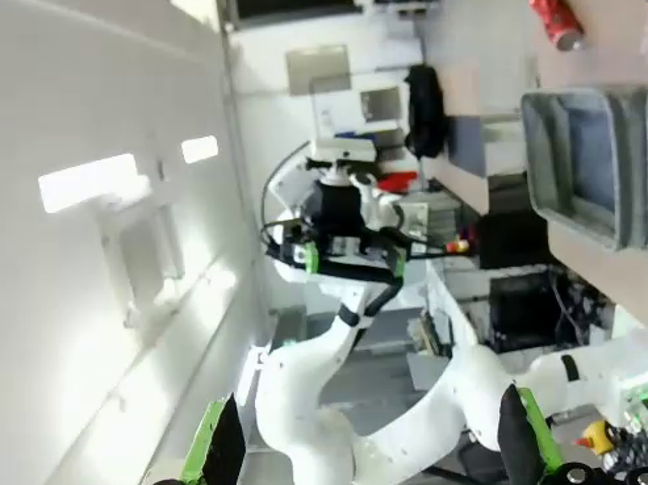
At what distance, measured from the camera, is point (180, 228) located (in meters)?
3.715

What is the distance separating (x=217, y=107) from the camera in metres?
5.258

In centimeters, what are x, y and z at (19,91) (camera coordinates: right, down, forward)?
(-141.2, -72.6, 186.3)

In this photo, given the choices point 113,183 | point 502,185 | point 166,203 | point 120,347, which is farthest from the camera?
point 166,203

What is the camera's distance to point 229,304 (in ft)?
15.225

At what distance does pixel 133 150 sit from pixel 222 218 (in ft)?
6.175

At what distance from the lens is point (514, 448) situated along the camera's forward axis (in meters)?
0.125

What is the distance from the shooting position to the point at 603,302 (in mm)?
2213

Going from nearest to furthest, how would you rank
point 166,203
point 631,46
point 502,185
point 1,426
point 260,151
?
point 631,46
point 1,426
point 502,185
point 166,203
point 260,151

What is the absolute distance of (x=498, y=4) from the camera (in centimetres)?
297.2

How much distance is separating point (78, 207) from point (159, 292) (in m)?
0.986

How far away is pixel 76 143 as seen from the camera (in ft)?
7.748

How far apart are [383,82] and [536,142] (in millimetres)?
5226

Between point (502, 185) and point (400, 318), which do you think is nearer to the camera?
point (502, 185)

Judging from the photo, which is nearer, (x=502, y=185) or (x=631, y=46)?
(x=631, y=46)

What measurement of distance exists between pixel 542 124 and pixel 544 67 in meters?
0.141

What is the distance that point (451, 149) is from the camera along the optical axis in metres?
2.106

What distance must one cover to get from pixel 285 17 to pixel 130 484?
5478mm

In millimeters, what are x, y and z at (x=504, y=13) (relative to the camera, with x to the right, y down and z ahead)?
(1227, -1597, 2932)

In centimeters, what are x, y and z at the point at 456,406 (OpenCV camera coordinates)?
(23.5, 28.8, 80.0)

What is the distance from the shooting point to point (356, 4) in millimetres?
5193

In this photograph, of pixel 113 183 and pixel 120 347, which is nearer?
pixel 120 347

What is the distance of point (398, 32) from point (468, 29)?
2023 millimetres
